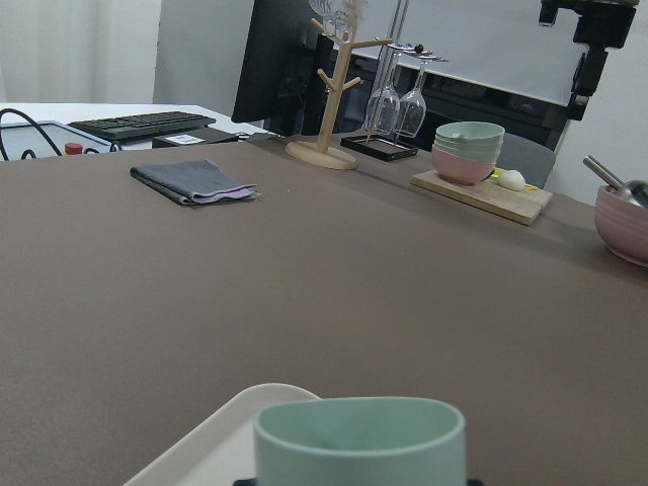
Q: From the camera, how far is the point at <317, 58>?
A) 251.2 centimetres
B) 171.3 centimetres
C) 116.8 centimetres
A: C)
Q: From the viewpoint of this shot, is the point at <484, 260> under 30 centimetres away?
A) No
B) Yes
A: A)
Q: Camera distance of the point at <233, 458>?
A) 43.1 centimetres
B) 25.3 centimetres
C) 14.9 centimetres
A: B)
Q: More than 13 centimetres between the camera and the point at <102, 362>?
A) No
B) Yes
A: B)
Q: Depth reading at the point at <149, 132>?
A) 235.0 centimetres
B) 466.3 centimetres
C) 118.5 centimetres
D) 59.7 centimetres
A: C)
